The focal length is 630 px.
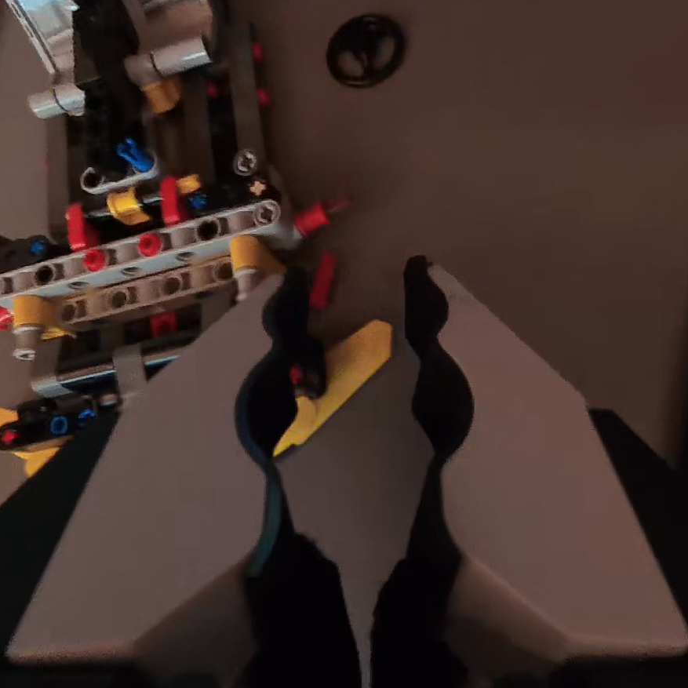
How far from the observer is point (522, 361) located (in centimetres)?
10.4

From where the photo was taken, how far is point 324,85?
7.50 inches

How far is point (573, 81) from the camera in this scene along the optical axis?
16.8 centimetres

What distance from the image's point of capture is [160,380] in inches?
4.04

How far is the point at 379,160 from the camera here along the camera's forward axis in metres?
0.180

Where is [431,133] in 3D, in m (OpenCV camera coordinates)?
(0.026, -0.059, 0.177)

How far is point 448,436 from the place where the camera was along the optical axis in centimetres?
10.2

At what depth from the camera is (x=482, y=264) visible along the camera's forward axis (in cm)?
16.5

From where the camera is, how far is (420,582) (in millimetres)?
153

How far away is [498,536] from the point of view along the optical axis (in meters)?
0.075

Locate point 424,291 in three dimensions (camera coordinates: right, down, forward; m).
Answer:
(0.017, -0.011, 0.126)
